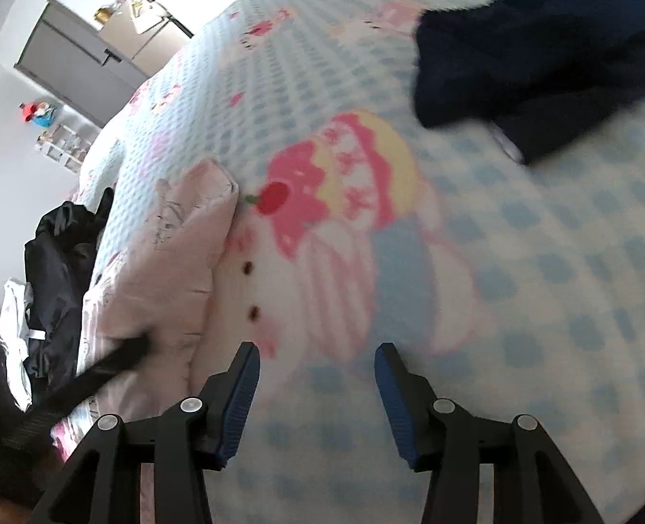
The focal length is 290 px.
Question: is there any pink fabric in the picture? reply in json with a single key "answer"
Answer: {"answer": "yes"}

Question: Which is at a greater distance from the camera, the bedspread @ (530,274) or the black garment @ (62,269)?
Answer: The black garment.

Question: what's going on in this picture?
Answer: a black two-jawed gripper is held over a bed with a blue and white checked cover with a cartoon print, with some pink and dark clothes lying around on it.

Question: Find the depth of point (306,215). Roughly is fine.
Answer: 18 centimetres.

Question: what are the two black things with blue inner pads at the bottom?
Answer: the gripper's jaws

